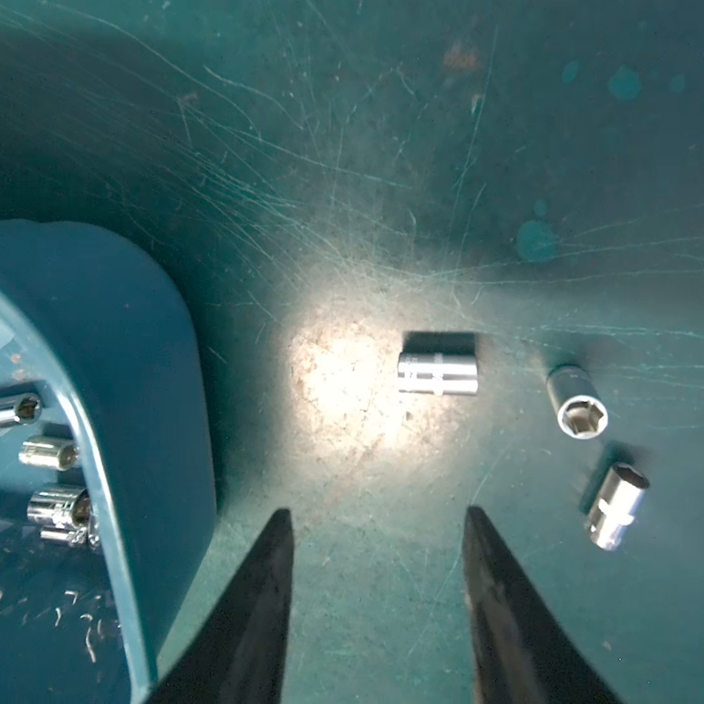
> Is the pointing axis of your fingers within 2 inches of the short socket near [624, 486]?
No
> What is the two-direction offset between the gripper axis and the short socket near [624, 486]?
Right 3.1 inches, down 1.0 inches
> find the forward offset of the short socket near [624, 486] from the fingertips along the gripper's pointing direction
1.6 inches
